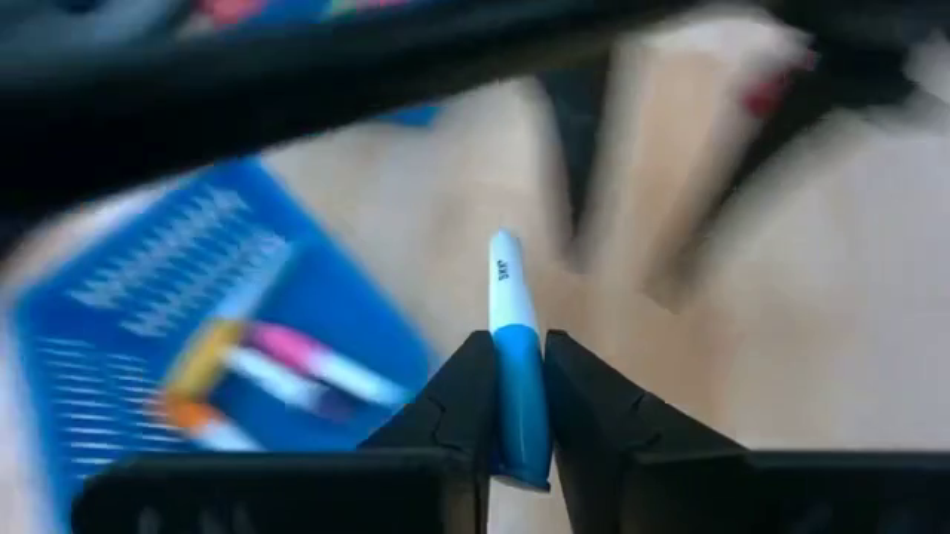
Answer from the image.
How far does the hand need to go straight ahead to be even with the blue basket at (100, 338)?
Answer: About 8.4 centimeters
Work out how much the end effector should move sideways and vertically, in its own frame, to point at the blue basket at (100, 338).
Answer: Left 17.2 centimeters and down 4.1 centimeters
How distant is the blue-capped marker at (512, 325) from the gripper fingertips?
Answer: About 1.4 centimeters
